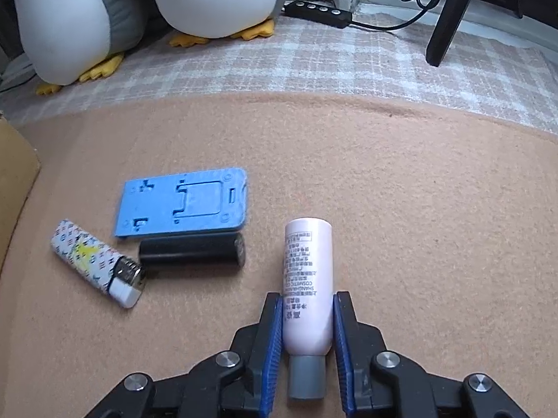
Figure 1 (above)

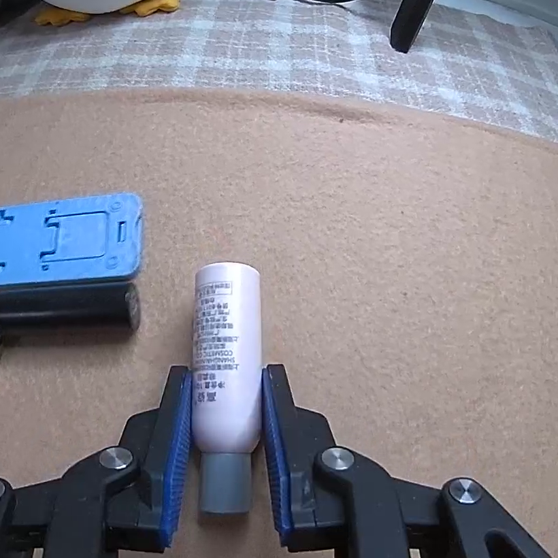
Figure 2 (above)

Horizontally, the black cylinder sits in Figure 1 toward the left.
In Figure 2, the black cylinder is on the left.
